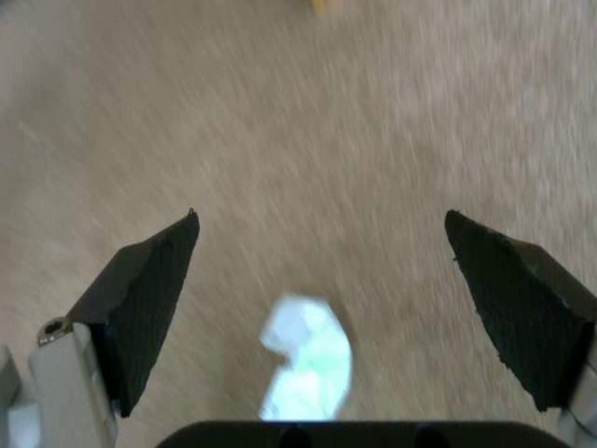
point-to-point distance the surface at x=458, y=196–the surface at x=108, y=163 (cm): 47.6
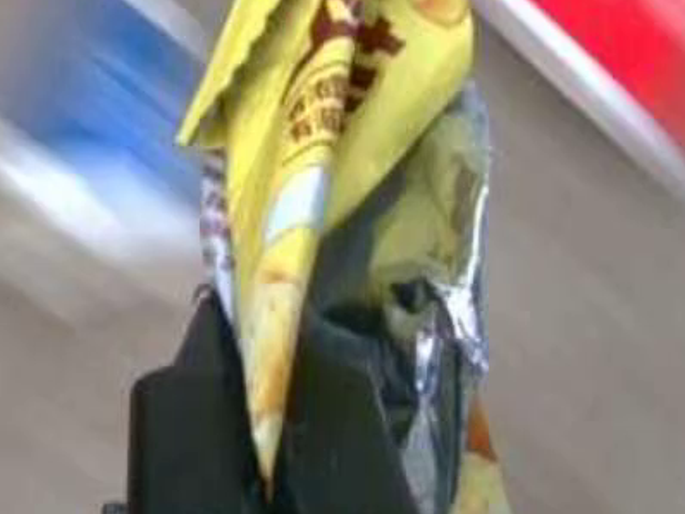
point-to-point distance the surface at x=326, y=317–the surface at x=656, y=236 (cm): 33.6
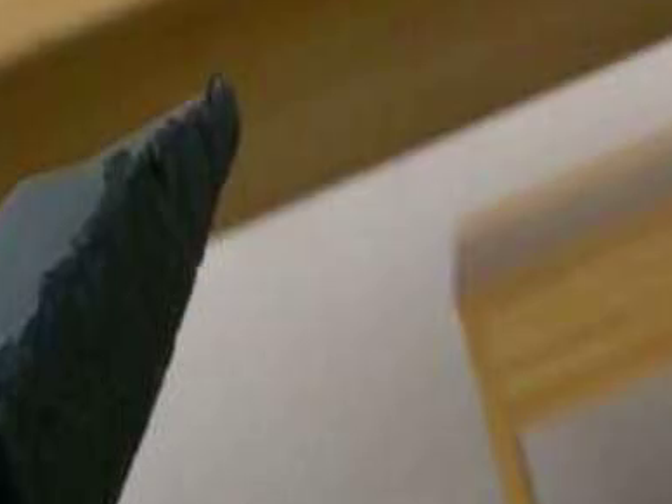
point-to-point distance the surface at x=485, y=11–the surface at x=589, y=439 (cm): 54.9
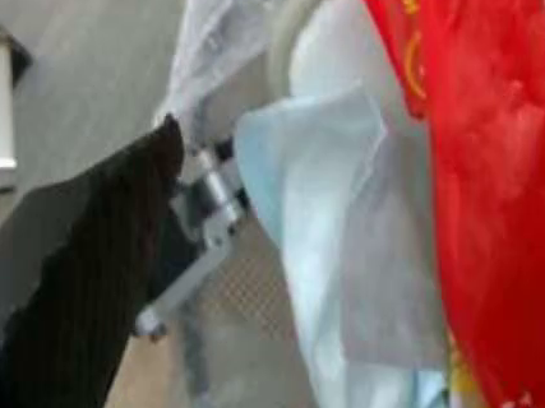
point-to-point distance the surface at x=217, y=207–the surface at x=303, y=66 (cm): 4.9
